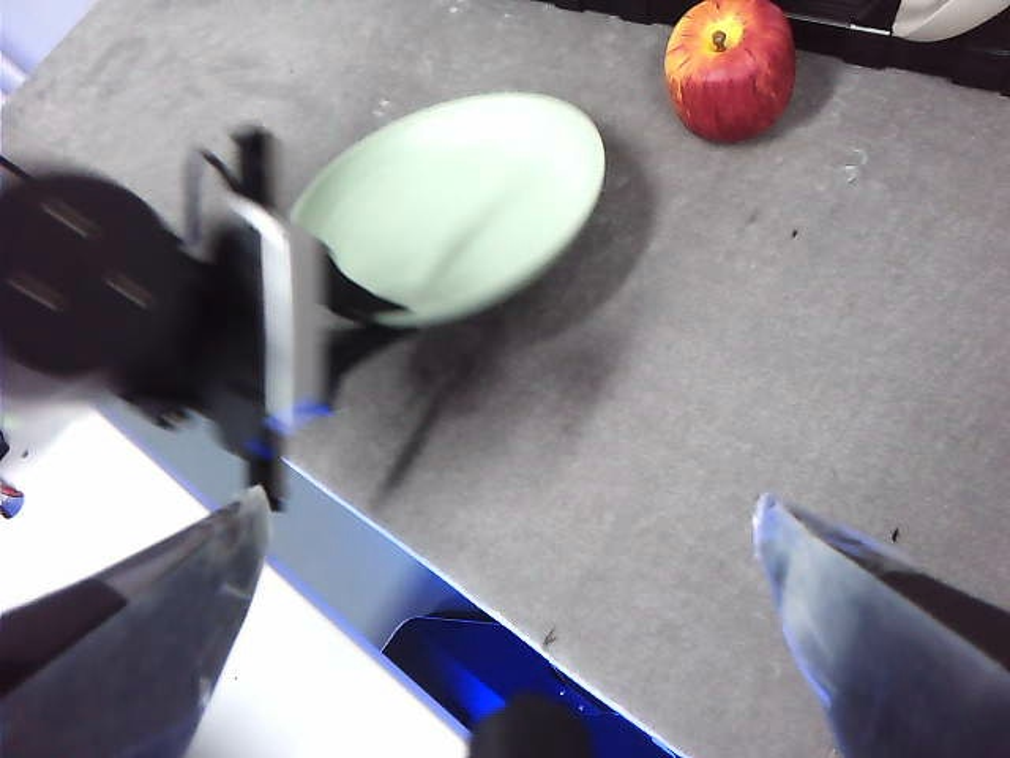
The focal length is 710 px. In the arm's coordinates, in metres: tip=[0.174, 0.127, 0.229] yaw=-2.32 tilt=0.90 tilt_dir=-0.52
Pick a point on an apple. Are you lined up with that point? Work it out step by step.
Apple: pixel (729, 67)
Going straight down, the gripper lands at: (649, 661)
Offset right in the picture ≈ 0.072 m
Offset up in the picture ≈ 0.275 m
Picture right, in the arm's axes = (cos(yaw), sin(yaw)) = (cos(-2.32), sin(-2.32)) = (-0.681, -0.732)
Picture up, in the arm's axes = (-sin(yaw), cos(yaw)) = (0.732, -0.681)
Move = offset right · picture right + offset up · picture up = 0.072 · (-0.681, -0.732) + 0.275 · (0.732, -0.681) = (0.152, -0.240) m
Target = tip + move = (0.174, 0.127) + (0.152, -0.240) = (0.326, -0.113) m
Length of the move = √(0.152² + (-0.240)²) = 0.284 m
Lined up (within 0.02 m)? 0.284 ≥ 0.02, so no
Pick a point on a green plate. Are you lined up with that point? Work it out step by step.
Green plate: pixel (460, 196)
Going straight down, the gripper lands at: (649, 661)
Offset right in the picture ≈ -0.097 m
Offset up in the picture ≈ 0.282 m
Picture right, in the arm's axes = (cos(yaw), sin(yaw)) = (cos(-2.32), sin(-2.32)) = (-0.681, -0.732)
Picture up, in the arm's axes = (-sin(yaw), cos(yaw)) = (0.732, -0.681)
Move = offset right · picture right + offset up · picture up = -0.097 · (-0.681, -0.732) + 0.282 · (0.732, -0.681) = (0.272, -0.121) m
Target = tip + move = (0.174, 0.127) + (0.272, -0.121) = (0.446, 0.006) m
Length of the move = √(0.272² + (-0.121)²) = 0.298 m
Lined up (within 0.02 m)? 0.298 ≥ 0.02, so no
